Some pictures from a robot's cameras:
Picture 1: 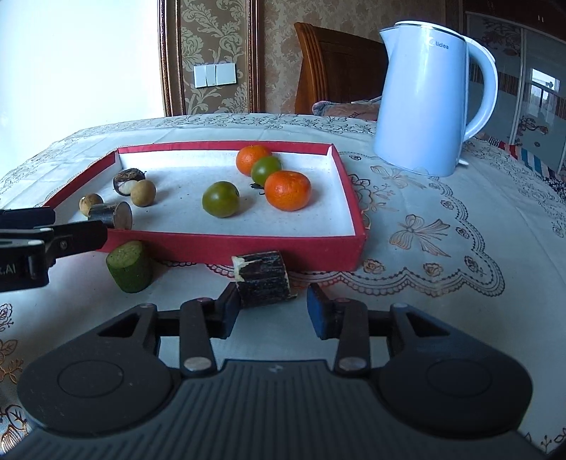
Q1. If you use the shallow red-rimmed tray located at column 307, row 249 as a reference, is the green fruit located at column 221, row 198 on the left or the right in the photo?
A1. Left

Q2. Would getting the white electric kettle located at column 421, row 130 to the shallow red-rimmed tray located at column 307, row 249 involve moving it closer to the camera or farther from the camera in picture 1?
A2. Closer

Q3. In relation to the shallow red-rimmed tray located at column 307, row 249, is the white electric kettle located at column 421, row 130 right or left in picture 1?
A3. Right

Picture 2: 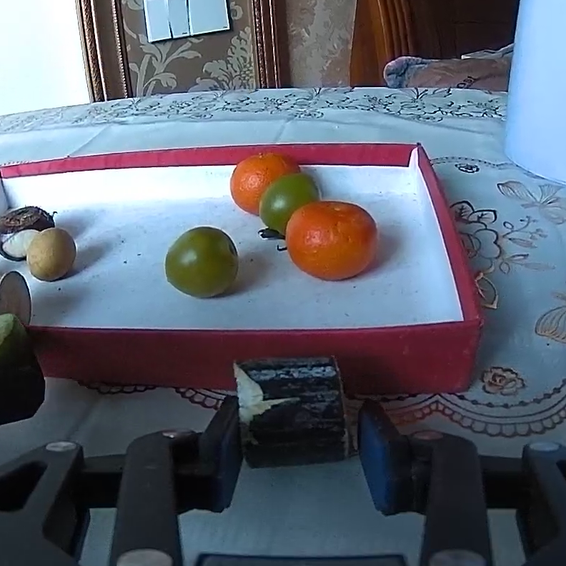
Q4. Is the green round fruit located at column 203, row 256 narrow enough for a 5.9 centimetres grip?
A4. Yes

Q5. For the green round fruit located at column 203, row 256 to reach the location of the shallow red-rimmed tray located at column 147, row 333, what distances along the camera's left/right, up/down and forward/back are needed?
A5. 1 centimetre left / 3 centimetres down / 5 centimetres back

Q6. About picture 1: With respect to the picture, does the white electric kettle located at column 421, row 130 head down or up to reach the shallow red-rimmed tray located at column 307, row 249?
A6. Down

